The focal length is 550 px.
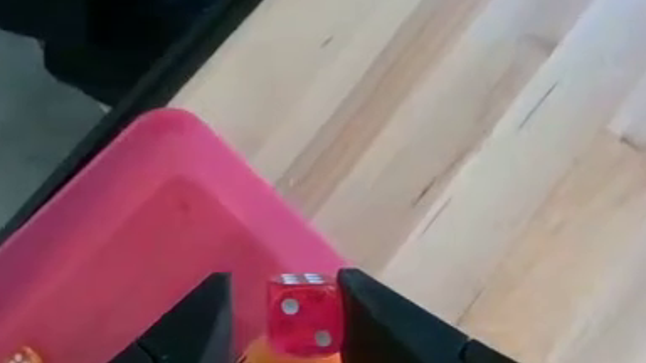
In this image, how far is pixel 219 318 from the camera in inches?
3.20

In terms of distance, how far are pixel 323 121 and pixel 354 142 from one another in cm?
1.9

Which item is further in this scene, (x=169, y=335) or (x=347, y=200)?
(x=347, y=200)

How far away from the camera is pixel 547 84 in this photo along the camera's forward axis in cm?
32.0

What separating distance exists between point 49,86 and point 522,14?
1046 mm

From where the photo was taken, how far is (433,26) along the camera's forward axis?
318 millimetres

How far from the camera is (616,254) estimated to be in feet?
0.996

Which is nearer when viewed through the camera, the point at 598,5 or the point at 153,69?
the point at 153,69

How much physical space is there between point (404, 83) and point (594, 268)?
13.7 cm

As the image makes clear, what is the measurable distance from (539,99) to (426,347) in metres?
0.271

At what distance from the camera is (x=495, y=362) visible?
72 millimetres

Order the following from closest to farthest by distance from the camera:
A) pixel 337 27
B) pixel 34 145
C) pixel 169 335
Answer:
pixel 169 335 < pixel 337 27 < pixel 34 145

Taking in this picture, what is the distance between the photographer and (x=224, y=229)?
27.2 cm

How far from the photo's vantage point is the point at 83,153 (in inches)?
10.75

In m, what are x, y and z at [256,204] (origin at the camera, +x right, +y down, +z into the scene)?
(-0.031, 0.011, 0.251)

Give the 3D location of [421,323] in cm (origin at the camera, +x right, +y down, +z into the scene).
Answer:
(1.4, 2.1, 8.3)

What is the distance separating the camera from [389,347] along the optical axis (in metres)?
0.079

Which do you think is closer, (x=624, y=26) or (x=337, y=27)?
(x=337, y=27)

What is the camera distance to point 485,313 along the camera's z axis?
286mm

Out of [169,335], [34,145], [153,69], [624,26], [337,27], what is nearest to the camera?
[169,335]

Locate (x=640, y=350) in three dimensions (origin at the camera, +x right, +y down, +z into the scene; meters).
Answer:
(0.157, 0.085, 0.294)

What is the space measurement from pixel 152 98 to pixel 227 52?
0.158 feet

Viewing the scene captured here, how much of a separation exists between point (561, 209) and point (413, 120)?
9.0cm
